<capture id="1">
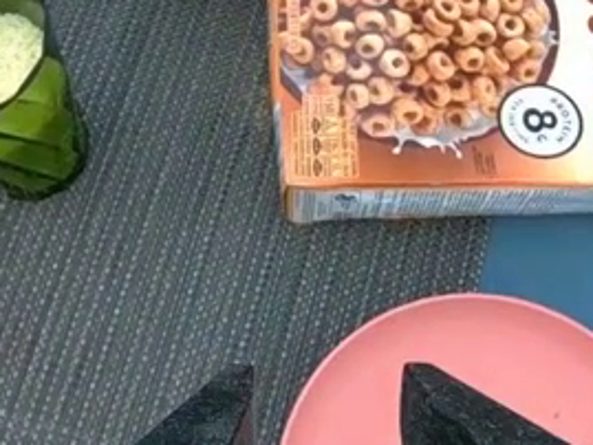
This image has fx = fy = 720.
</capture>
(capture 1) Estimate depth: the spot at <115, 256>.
39.5 cm

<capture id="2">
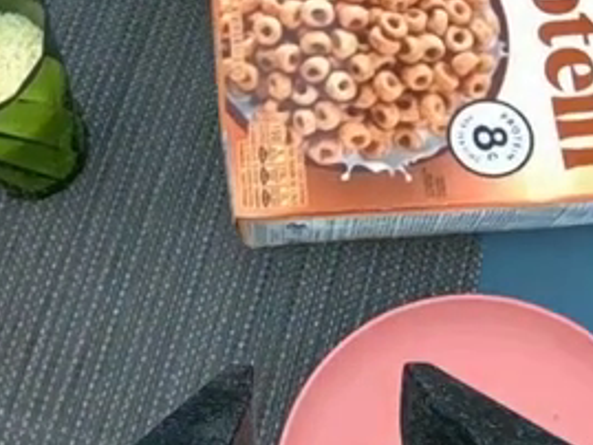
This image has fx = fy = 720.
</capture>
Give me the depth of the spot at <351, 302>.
38.5 cm

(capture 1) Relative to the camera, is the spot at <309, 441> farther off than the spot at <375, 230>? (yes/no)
no

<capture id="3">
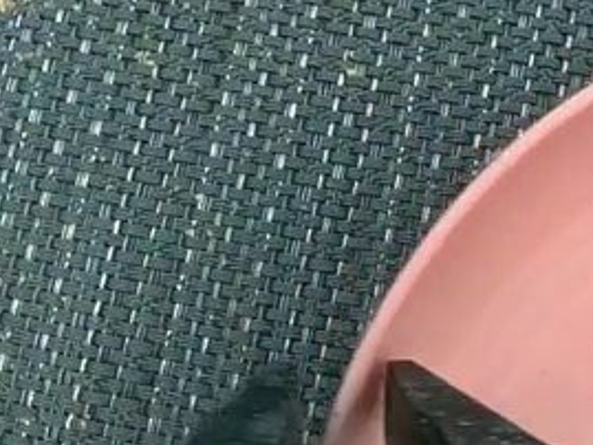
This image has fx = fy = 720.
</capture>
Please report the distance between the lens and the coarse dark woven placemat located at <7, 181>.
13.3 cm

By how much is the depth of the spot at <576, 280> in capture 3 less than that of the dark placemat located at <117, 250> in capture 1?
26.7 cm

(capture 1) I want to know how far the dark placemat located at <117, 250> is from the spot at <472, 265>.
19.6 cm

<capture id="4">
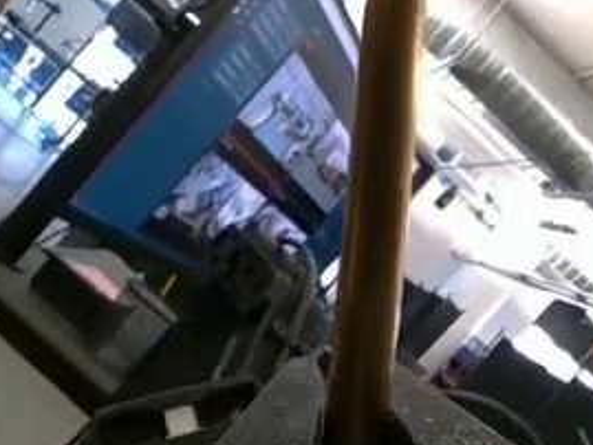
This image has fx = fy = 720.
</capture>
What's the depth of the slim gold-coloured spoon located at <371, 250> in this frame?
8.6 cm

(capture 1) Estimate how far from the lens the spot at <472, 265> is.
39.3 cm

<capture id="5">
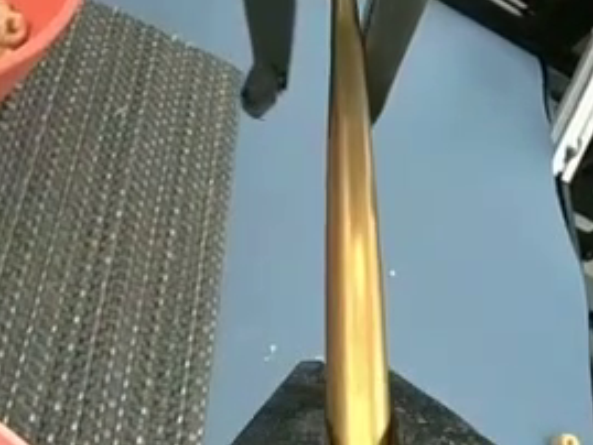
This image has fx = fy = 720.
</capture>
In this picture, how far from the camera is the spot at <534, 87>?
49.9 cm

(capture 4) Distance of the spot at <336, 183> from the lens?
116.7 cm

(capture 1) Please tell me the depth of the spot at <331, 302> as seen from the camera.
38.5 cm

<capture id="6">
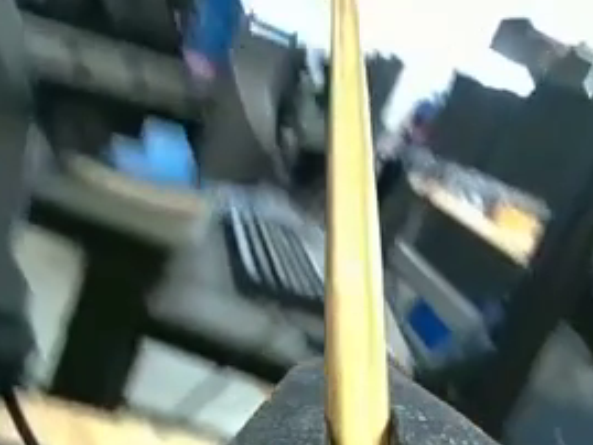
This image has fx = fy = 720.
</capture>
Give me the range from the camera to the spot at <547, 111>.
313.4 cm

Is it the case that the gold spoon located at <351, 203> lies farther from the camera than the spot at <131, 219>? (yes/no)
no

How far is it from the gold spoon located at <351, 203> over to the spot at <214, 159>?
11.5 cm

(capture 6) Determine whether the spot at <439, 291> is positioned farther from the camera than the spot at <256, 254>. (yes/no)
yes

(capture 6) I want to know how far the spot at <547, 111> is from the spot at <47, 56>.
315.2 cm

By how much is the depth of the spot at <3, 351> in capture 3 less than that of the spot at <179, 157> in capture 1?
29.0 cm

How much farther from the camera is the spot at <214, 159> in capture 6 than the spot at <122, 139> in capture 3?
7.9 cm

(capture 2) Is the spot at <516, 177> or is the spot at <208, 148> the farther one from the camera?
the spot at <208, 148>

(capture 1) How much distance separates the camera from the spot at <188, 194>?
40.8 cm

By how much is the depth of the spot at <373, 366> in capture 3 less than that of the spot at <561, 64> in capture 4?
410.1 cm

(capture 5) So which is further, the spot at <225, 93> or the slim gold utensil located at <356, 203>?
the spot at <225, 93>

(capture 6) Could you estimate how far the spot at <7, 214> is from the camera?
48.1 cm

